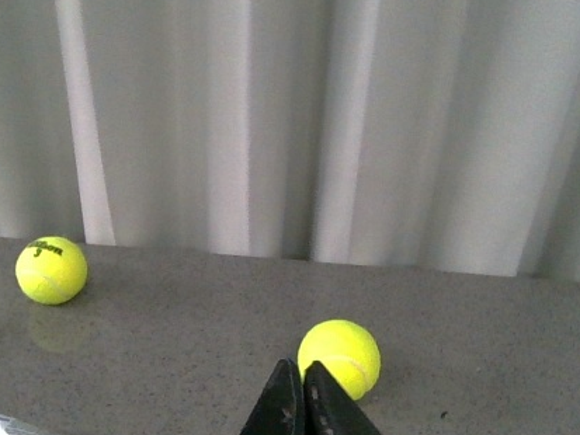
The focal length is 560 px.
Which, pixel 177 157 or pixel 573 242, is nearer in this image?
pixel 177 157

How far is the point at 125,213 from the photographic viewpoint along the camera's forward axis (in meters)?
0.649

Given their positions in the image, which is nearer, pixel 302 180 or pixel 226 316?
pixel 226 316

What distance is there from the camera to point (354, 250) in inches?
26.06

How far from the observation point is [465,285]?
644mm

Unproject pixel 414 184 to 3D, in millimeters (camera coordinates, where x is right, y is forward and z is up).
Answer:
(139, 644, 36)

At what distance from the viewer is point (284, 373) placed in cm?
9.2

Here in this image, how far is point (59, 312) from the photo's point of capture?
0.547 m

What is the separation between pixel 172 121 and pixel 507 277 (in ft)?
1.387

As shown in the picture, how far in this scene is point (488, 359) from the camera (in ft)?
1.741

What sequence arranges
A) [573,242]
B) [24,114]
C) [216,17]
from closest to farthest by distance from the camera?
[216,17] < [24,114] < [573,242]

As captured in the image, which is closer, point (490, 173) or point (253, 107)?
point (253, 107)

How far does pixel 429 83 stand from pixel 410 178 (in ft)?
0.349

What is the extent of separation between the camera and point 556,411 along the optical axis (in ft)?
1.564

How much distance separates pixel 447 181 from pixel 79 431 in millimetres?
459

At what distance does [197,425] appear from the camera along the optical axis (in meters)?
0.429

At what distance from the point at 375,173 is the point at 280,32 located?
0.178 meters

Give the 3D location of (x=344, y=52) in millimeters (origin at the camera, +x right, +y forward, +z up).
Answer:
(52, 561, 160)

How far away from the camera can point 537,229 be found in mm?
674

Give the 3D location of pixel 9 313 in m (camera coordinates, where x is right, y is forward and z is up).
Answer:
(-0.285, 0.539, -0.097)

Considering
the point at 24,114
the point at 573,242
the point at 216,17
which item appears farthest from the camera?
the point at 573,242

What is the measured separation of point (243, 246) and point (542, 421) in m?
0.353

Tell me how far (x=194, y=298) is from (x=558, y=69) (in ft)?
1.391
